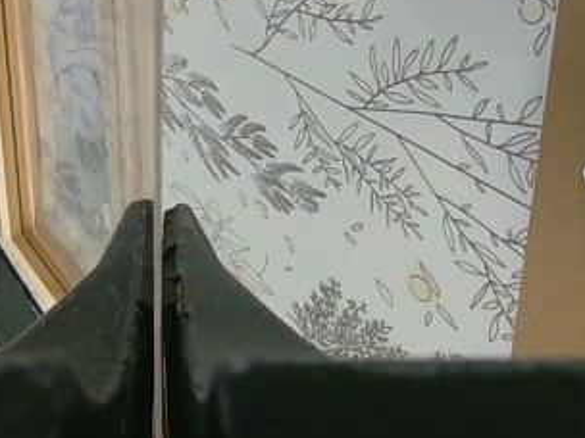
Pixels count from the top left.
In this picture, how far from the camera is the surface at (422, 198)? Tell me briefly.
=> The surface at (422, 198) appears at a camera distance of 20.0 cm.
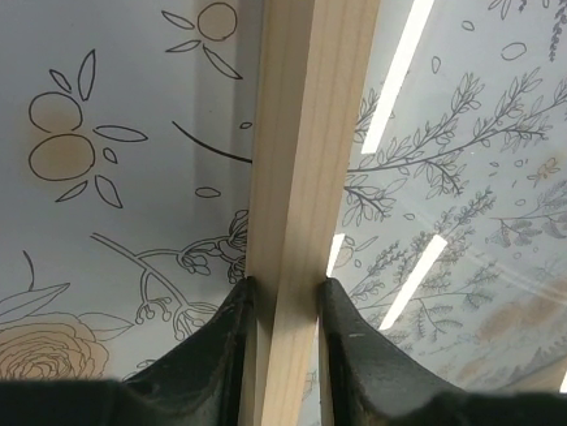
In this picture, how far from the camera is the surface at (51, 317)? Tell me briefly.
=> The surface at (51, 317) appears at a camera distance of 12.8 cm.
